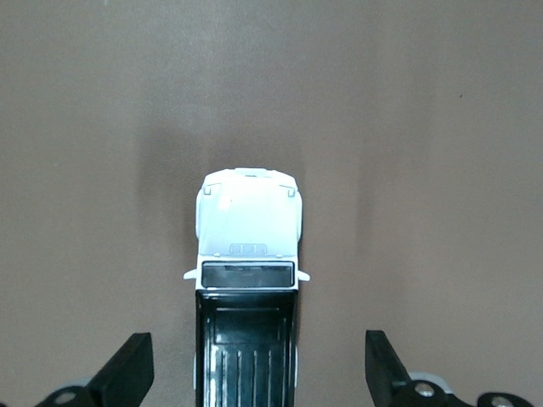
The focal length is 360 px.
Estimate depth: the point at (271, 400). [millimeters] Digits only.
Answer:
160
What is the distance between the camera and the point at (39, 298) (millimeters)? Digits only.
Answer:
195
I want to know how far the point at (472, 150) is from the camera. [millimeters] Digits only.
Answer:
203
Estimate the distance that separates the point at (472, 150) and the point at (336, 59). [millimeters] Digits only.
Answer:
95
